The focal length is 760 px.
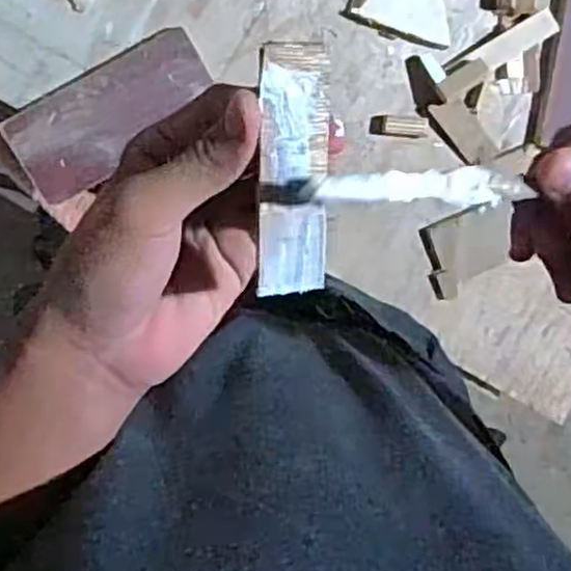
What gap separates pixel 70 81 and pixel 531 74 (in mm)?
472

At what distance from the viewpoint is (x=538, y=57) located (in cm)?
77.9

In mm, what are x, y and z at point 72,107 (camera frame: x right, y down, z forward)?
(-200, -168, 699)

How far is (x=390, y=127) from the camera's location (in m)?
0.759

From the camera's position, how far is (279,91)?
0.254 meters

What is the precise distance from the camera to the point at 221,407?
367mm

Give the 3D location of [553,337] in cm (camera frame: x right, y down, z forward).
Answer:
(29.7, 5.4, 85.8)

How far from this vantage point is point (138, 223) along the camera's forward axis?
268 mm

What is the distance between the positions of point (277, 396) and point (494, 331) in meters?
0.524

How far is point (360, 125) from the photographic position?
764 millimetres

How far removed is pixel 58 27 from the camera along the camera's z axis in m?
0.692

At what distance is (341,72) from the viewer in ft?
2.466

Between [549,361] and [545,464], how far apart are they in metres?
0.109

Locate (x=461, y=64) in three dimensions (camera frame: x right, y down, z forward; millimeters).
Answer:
(179, -224, 747)

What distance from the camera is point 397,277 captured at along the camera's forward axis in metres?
0.818
